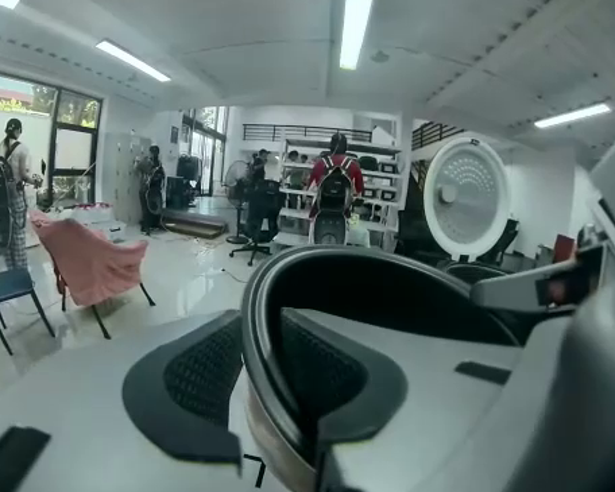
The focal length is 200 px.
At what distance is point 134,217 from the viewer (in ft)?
9.848

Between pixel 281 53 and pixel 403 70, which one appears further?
pixel 403 70

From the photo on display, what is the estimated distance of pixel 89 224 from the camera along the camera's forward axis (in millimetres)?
2007

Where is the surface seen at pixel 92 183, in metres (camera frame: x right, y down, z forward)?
(-3.879, -1.015, 2.300)

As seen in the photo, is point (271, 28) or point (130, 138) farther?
point (130, 138)

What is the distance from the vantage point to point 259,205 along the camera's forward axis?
2.443 metres

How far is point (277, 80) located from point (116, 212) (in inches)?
147.74

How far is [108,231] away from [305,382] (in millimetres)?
3343

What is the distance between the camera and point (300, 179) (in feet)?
11.406

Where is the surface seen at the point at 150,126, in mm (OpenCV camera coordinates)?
(-3296, -2542, 3024)

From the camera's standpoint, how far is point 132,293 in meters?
1.453

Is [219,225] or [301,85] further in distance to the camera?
[219,225]

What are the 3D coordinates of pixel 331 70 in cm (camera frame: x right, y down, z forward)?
(47.4, -250.9, 235.8)

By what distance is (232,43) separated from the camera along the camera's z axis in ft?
5.345

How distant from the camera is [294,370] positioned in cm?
9.8

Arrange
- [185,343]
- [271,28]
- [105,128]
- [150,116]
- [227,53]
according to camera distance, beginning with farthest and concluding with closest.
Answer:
[150,116] > [105,128] > [227,53] > [271,28] > [185,343]

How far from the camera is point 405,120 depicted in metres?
3.180

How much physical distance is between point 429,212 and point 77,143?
4584mm

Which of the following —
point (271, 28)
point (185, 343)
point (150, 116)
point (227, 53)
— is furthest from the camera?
point (150, 116)

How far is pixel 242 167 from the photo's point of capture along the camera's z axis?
13.407 ft

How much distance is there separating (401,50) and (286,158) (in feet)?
7.711

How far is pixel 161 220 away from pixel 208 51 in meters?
3.084

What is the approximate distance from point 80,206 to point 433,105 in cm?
633.7
